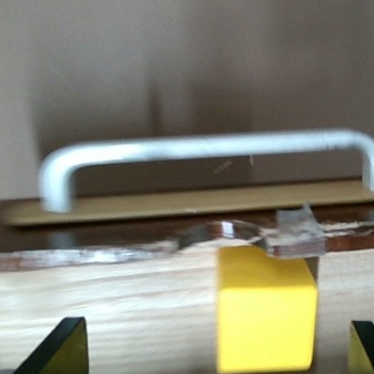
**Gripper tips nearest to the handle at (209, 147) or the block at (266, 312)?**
The block

